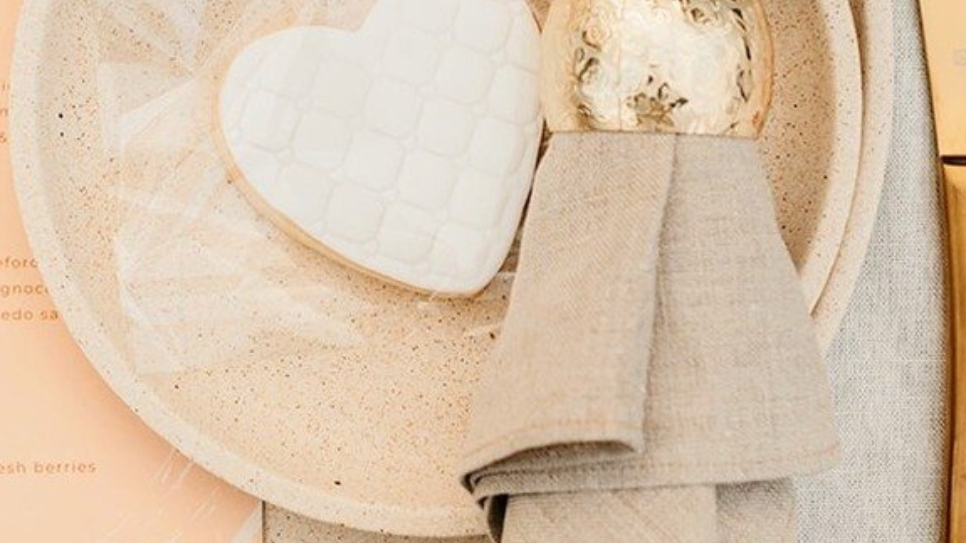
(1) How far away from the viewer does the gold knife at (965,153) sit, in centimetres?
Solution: 52.9 cm
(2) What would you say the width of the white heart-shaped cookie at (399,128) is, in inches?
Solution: 2.5 in
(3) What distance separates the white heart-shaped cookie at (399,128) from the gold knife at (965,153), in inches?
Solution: 4.8 in
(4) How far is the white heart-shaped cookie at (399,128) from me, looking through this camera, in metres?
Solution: 0.510 m
